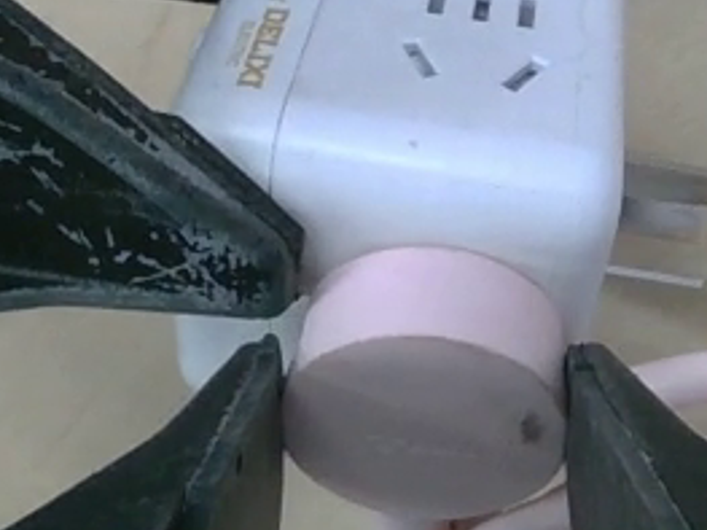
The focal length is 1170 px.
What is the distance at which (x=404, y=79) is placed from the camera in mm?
146

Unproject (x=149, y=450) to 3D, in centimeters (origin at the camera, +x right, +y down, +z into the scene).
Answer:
(-1.8, 1.6, 10.7)

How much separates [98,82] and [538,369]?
0.059m

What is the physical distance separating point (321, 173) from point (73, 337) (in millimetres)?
198

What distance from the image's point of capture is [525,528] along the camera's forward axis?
0.503 feet

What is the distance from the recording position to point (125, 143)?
131mm

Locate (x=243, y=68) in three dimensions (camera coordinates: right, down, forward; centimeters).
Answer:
(-1.4, -2.5, 14.7)

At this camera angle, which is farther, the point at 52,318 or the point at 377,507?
the point at 52,318

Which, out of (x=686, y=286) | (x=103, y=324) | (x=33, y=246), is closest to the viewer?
(x=33, y=246)

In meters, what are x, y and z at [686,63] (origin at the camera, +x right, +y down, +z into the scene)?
(0.065, -0.039, 0.220)

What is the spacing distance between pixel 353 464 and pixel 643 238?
10.1 cm

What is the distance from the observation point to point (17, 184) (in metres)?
0.136

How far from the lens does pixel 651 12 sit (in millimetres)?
226

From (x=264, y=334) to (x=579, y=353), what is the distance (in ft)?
0.142

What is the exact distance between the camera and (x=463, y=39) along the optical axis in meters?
0.150

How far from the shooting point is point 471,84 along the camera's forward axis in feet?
0.476

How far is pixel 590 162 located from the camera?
0.456ft

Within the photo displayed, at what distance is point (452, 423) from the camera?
13.8cm

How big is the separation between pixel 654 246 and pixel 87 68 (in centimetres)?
12.7

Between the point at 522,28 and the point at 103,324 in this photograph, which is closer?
the point at 522,28

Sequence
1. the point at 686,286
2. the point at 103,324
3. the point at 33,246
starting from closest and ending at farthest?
1. the point at 33,246
2. the point at 686,286
3. the point at 103,324

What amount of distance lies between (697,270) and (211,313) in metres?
0.107
